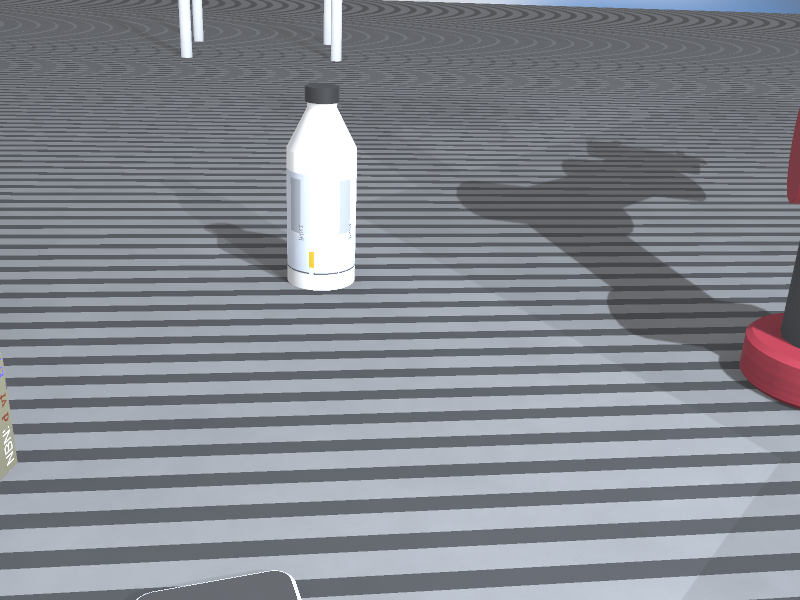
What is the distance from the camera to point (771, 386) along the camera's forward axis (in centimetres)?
63.1

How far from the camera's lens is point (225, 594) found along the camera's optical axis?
41.4 cm

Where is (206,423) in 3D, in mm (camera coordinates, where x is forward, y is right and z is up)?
(574, -125, -80)

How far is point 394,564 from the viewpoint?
0.451m

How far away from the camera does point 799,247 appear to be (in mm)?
635

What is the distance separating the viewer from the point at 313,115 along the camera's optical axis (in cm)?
75.6

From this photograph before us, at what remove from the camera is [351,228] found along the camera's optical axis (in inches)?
31.24

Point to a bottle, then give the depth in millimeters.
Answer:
[321,195], 764 millimeters

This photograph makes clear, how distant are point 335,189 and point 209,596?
0.425 meters

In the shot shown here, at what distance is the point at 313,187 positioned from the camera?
762 mm

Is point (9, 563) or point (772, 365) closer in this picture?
point (9, 563)

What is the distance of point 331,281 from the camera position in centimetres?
79.7

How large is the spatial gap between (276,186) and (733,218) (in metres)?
0.562

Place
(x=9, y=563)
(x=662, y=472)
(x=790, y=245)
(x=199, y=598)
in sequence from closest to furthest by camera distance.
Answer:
(x=199, y=598) → (x=9, y=563) → (x=662, y=472) → (x=790, y=245)

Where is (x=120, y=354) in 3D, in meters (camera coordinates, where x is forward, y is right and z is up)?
(0.662, -0.208, -0.041)

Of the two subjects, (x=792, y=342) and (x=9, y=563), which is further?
(x=792, y=342)

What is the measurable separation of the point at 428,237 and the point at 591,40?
2.387m

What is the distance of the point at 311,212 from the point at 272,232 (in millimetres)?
188
